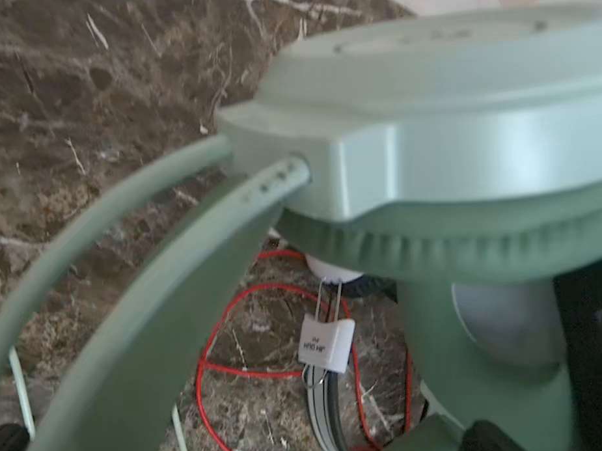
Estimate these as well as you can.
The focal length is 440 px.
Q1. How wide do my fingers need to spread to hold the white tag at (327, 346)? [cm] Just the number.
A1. 4.0

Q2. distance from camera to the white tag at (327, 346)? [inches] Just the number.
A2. 12.0

